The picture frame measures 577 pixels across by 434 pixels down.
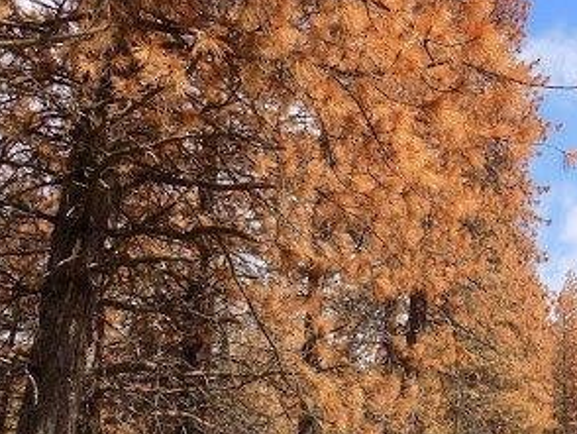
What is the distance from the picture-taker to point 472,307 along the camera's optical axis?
17.6m

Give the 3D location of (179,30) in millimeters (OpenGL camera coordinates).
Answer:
(-646, 1140, -5294)

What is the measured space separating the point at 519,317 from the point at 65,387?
16.0 m

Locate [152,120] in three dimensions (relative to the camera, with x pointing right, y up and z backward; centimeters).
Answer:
(-84, 61, -550)

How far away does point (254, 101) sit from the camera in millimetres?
5171

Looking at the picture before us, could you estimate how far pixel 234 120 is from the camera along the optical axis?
19.8 ft

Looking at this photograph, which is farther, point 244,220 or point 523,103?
point 244,220

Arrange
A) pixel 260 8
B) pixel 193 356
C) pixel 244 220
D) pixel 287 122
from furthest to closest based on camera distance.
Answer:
pixel 193 356
pixel 244 220
pixel 287 122
pixel 260 8

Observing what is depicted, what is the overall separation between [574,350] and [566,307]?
9.69ft

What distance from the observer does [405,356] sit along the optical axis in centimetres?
1550

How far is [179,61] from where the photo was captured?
4.68m

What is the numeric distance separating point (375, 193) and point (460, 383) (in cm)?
1427

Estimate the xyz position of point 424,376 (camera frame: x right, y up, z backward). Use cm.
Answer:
(281, -329, -1676)

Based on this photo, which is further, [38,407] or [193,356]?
[193,356]

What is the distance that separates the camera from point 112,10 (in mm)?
5175

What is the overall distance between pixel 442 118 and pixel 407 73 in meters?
0.37

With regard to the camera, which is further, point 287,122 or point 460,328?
point 460,328

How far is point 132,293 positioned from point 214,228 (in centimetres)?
173

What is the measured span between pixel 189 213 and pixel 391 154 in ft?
6.02

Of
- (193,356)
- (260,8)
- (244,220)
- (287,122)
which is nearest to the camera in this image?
(260,8)

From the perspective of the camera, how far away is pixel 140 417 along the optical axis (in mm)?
8224

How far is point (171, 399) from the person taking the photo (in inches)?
309

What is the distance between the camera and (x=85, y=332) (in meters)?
6.14
